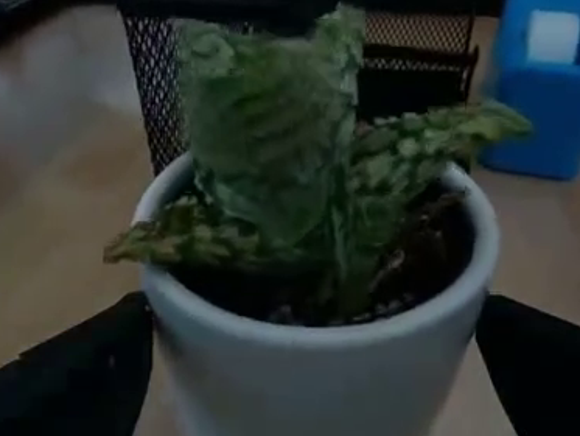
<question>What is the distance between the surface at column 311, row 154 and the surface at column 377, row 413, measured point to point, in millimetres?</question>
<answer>47 millimetres or so.</answer>
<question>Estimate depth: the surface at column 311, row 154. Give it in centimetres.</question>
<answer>Roughly 8.0 centimetres.</answer>
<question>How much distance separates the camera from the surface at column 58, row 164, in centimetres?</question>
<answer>The surface at column 58, row 164 sits about 26.4 centimetres away.</answer>
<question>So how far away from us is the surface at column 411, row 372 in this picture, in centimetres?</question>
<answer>Approximately 8.4 centimetres.</answer>
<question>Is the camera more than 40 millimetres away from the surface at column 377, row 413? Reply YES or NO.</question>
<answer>YES</answer>
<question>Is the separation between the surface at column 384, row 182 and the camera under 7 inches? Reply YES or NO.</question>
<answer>YES</answer>
